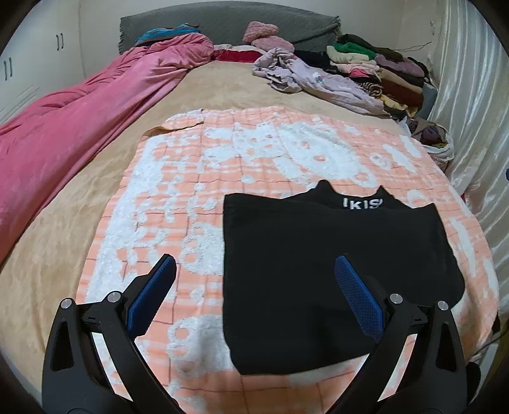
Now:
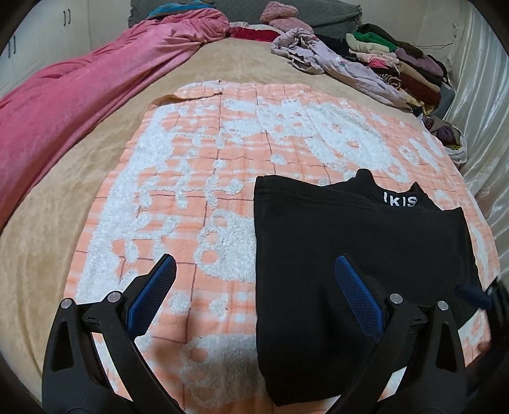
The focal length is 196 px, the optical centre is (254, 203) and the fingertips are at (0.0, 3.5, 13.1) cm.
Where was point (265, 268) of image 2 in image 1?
[230, 265]
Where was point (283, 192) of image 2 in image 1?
[244, 206]
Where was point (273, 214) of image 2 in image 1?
[237, 223]
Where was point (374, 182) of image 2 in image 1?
[334, 190]
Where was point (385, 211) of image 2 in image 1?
[344, 214]
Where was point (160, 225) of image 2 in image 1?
[154, 236]
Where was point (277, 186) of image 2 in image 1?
[240, 201]
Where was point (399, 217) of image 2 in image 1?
[361, 218]
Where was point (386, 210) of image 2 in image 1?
[345, 214]
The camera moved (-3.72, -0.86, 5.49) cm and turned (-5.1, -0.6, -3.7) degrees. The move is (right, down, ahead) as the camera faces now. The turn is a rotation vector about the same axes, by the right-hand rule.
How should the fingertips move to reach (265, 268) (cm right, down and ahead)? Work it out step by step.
Match in image 1: (230, 265)
Lens distortion: small
Without the rotation = (230, 265) rotated by (5.1, 0.6, 3.7) degrees = (229, 245)
Shift in x = 229 - 265 = -36 px
Pixels from centre = 229 - 254 = -25 px
Depth = (focal length · move right - pixels from centre · move ahead) / shift = (196 · (-3.72) - (-25) · 5.49) / (-36) = (-729.12 - (-137.25)) / (-36) = -591.87 / (-36) = 16.4 cm
Right of the camera ≈ 1.0 cm
Down from the camera ≈ 5.7 cm
Offset = (right, down, depth) - fingertips = (1.0, 5.7, 16.4) - (0.0, 3.5, 13.1) = (1.0, 2.2, 3.3) cm
Would closing now pinch that exact spot? no
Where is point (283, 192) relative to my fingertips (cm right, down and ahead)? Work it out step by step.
Match in image 1: (244, 206)
Lens distortion: small
Without the rotation = (244, 206) rotated by (5.1, 0.6, 3.7) degrees = (246, 188)
Shift in x = 246 - 283 = -37 px
Pixels from centre = 246 - 254 = -8 px
Depth = (focal length · move right - pixels from centre · move ahead) / shift = (196 · (-3.72) - (-8) · 5.49) / (-37) = (-729.12 - (-43.92)) / (-37) = -685.2 / (-37) = 18.5 cm
Right of the camera = (x - centre x) · depth / focal length = (283 - 254) · 18.5 / 196 = 2.7 cm
Down from the camera = (y - centre y) · depth / focal length = (192 - 203) · 18.5 / 196 = -1.0 cm
Offset = (right, down, depth) - fingertips = (2.7, -1.0, 18.5) - (0.0, 3.5, 13.1) = (2.7, -4.5, 5.4) cm
Would closing now pinch that exact spot? no
